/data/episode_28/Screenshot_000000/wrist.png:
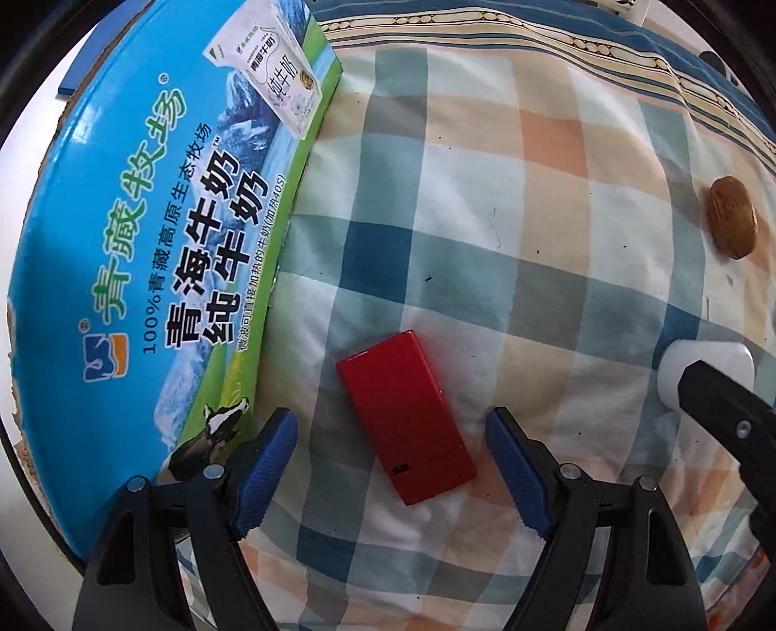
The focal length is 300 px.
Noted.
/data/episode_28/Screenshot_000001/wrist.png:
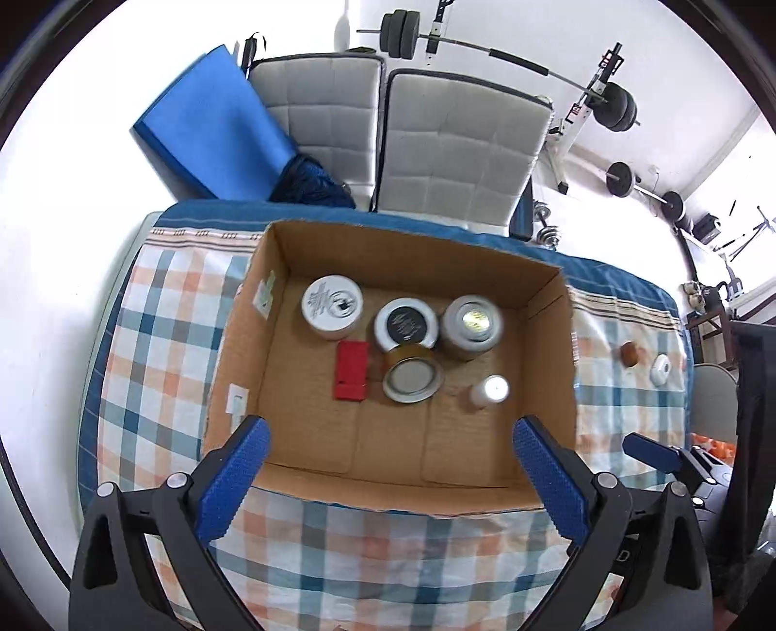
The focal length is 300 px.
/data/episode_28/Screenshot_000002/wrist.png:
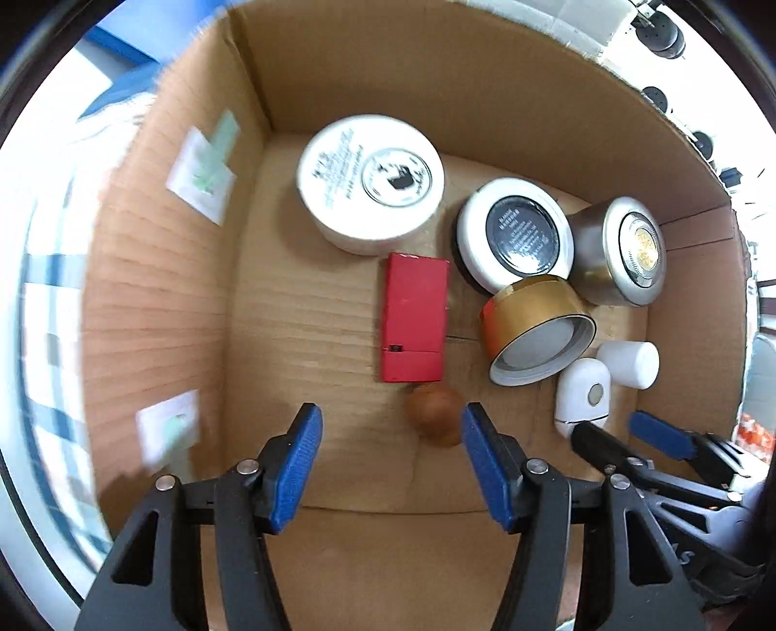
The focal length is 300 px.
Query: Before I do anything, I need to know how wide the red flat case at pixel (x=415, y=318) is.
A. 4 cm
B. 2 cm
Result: A
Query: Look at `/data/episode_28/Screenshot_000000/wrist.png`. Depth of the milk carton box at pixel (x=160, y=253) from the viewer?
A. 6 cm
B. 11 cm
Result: A
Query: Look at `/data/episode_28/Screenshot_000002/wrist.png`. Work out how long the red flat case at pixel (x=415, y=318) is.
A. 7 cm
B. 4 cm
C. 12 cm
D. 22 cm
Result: A
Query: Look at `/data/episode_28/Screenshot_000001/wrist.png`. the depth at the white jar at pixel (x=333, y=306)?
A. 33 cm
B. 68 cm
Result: A
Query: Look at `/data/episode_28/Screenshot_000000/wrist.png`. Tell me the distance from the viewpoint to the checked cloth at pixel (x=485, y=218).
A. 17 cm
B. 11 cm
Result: B
